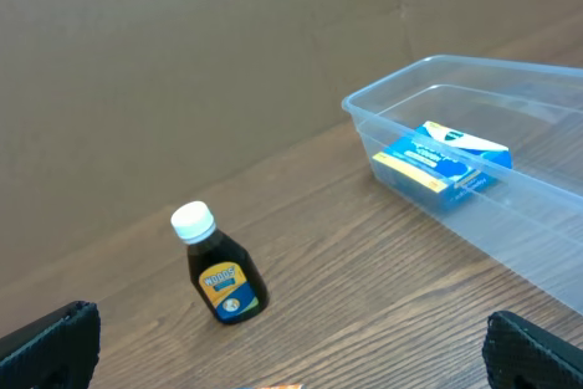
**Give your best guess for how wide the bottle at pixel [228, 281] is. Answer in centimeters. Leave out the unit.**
4.8

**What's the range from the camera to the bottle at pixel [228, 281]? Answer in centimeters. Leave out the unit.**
32.6

